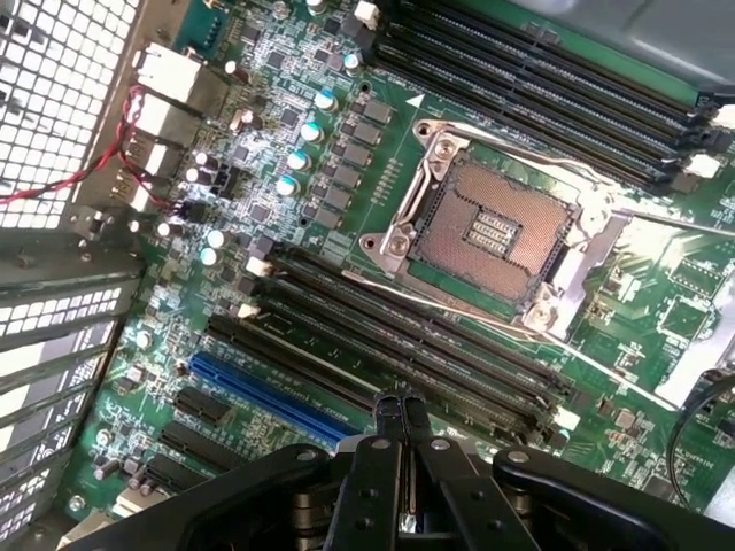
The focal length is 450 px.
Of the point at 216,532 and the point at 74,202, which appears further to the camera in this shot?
the point at 74,202

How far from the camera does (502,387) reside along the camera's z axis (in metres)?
0.20

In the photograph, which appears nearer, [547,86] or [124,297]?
[547,86]

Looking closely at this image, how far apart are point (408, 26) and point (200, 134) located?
106 millimetres

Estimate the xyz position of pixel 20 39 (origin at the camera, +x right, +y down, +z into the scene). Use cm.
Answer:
(-10.5, -7.3, 13.6)

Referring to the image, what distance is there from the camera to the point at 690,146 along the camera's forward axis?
177mm

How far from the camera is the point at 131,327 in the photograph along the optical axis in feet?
0.74

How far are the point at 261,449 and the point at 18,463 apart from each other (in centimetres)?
10.6

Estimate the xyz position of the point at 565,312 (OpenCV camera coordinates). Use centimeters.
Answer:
(8.3, 1.3, 18.8)

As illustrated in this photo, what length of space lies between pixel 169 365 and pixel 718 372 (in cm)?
24.9

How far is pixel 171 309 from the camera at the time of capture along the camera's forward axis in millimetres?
223

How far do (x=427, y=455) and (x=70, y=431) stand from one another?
0.21 meters

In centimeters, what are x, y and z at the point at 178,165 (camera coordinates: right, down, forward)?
(-8.9, -5.4, 21.3)

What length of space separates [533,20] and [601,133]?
56 millimetres

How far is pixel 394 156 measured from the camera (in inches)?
7.96

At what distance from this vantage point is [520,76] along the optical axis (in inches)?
7.50

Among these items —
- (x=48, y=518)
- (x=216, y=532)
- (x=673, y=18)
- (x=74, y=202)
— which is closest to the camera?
(x=216, y=532)

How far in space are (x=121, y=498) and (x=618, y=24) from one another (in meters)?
0.30

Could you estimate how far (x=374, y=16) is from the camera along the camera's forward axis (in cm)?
18.2

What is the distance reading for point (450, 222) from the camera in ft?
0.66

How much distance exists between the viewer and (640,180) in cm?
18.7

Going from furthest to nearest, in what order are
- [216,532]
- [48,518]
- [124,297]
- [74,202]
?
[48,518] → [124,297] → [74,202] → [216,532]

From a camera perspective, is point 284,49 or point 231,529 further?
point 284,49
